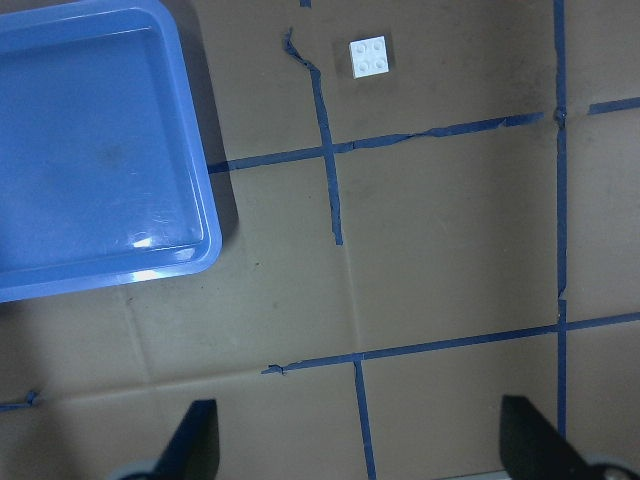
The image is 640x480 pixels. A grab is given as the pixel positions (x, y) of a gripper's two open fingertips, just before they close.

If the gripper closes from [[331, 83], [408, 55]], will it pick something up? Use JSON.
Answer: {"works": true}

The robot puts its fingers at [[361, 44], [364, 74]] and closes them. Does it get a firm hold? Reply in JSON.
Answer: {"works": false, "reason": "too_narrow"}

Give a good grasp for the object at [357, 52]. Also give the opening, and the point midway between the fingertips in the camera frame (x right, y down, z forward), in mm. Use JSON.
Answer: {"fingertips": [[339, 63], [395, 53]], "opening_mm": 54, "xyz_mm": [43, -173, 444]}

